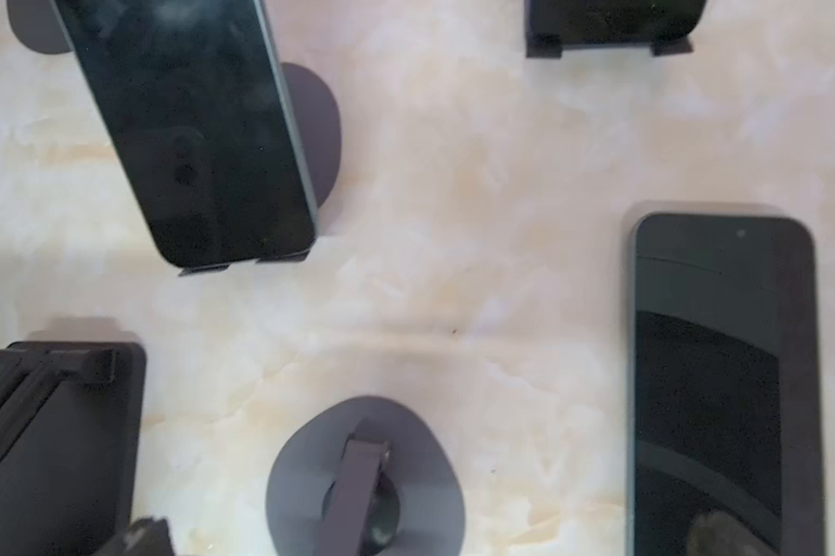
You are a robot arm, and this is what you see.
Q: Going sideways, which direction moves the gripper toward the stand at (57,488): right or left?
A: left
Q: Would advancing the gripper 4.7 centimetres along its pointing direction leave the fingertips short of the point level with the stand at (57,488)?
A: yes
